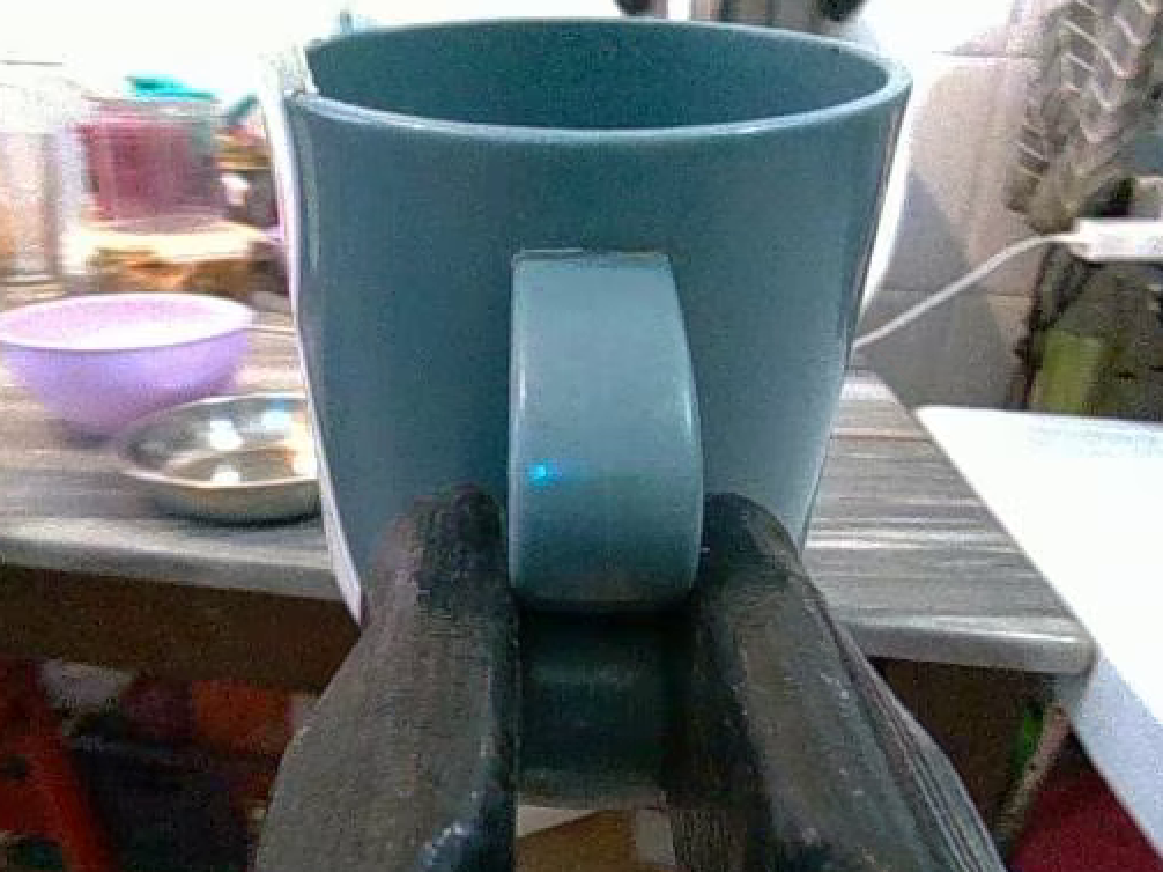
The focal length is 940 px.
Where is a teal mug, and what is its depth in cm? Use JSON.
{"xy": [581, 239], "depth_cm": 8.7}
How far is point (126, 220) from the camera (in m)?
0.84
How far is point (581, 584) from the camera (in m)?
0.07
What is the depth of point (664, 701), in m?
0.08
